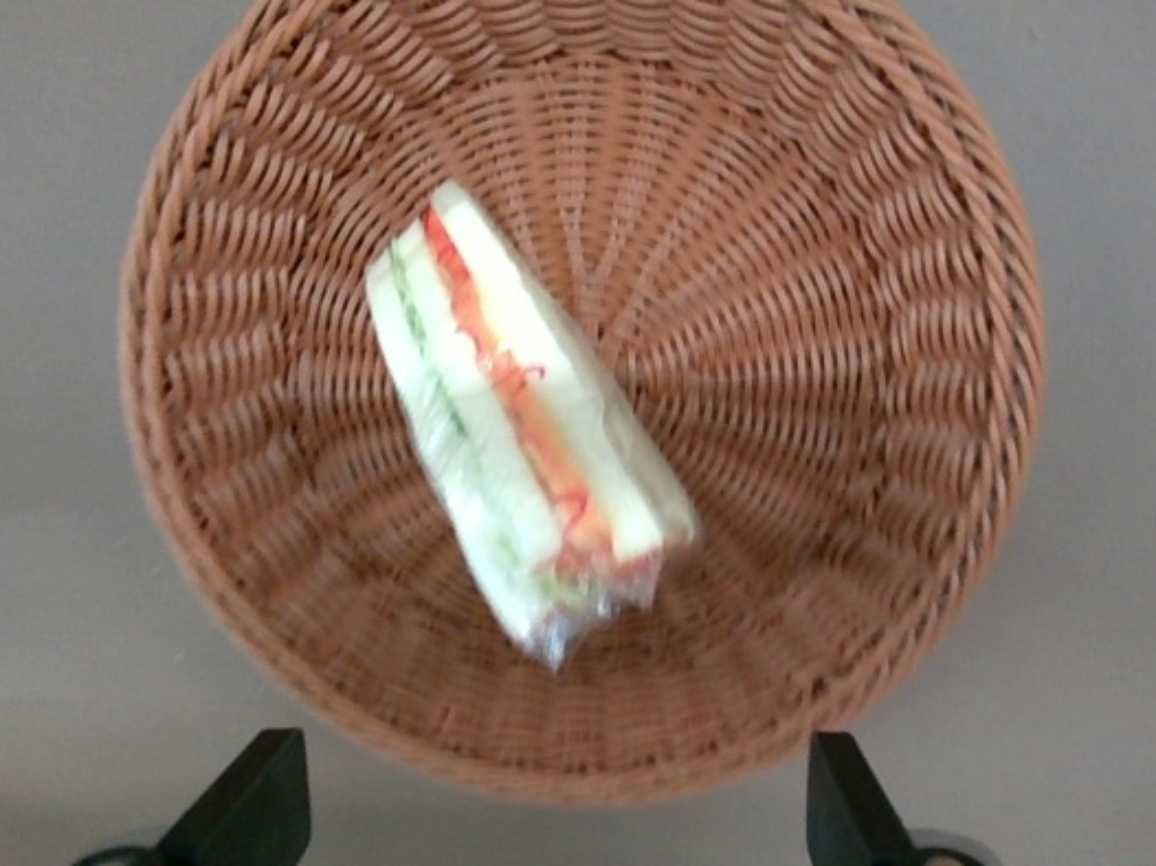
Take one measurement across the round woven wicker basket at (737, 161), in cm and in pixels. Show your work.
Physical size ≈ 28.8 cm
Opposite edges: (124, 367), (1040, 367)
Apparent size = 1040 - 124 = 916 px
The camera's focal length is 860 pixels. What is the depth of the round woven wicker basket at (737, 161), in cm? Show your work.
Depth = focal length × physical size / apparent size = 860 × 28.8 / 916 = 27.0 cm
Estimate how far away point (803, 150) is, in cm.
29.0
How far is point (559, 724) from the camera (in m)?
0.318
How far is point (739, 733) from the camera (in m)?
0.304
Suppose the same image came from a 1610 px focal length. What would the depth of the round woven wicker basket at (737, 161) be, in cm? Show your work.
Depth = focal length × physical size / apparent size = 1610 × 28.8 / 916 = 50.6 cm
